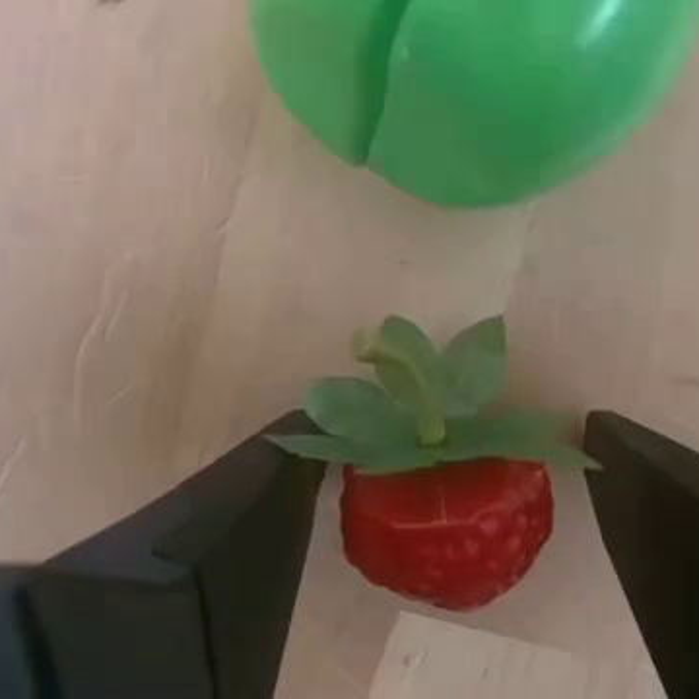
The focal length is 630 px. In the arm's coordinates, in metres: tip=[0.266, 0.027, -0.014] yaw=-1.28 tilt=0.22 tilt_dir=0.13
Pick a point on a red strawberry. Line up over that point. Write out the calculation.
Red strawberry: at (445, 525)
Going straight down, the gripper lands at: (442, 452)
Error right in the image ~ -0.002 m
Error up in the image ~ -0.005 m
Image right, in the arm's axes = (cos(yaw), sin(yaw)) = (cos(-1.28), sin(-1.28)) = (0.287, -0.958)
Image up, in the arm's axes = (-sin(yaw), cos(yaw)) = (0.958, 0.287)
Move = error right * image right + error up * image up = -0.002 * (0.287, -0.958) + (-0.005) * (0.958, 0.287) = (-0.005, 0.000) m
Goal = tip + move = (0.266, 0.027) + (-0.005, 0.000) = (0.261, 0.027) m
Distance to move = sqrt((-0.005)**2 + 0.000**2) = 0.005 m
Already lined up (within 0.02 m)? 0.005 < 0.02, so yes
